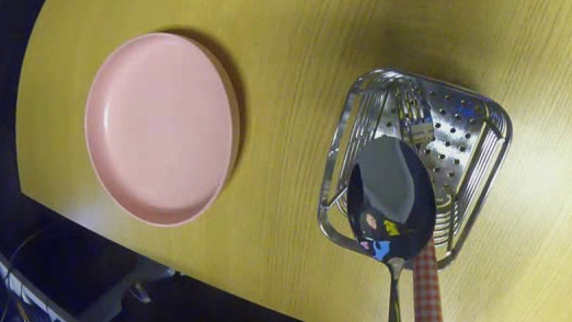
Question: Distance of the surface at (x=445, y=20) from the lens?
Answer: The camera sees the surface at (x=445, y=20) at a depth of 0.213 metres.

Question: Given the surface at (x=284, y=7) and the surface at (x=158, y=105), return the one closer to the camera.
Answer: In the comparison between the surface at (x=284, y=7) and the surface at (x=158, y=105), the closer to the camera is the surface at (x=284, y=7).

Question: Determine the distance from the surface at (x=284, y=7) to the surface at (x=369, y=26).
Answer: The segment joining the surface at (x=284, y=7) and the surface at (x=369, y=26) has a length of 0.073 metres.

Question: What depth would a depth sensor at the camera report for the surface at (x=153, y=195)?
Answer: The surface at (x=153, y=195) appears at a camera distance of 0.375 metres.

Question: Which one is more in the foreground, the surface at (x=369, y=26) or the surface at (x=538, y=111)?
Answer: Of the surface at (x=369, y=26) and the surface at (x=538, y=111), nearest the camera position is the surface at (x=538, y=111).

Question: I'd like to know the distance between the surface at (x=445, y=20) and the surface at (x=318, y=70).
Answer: A string stretched from the surface at (x=445, y=20) to the surface at (x=318, y=70) would measure 0.098 metres.

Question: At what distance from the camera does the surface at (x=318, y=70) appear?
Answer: Looking through the camera, the surface at (x=318, y=70) is about 0.264 metres away.

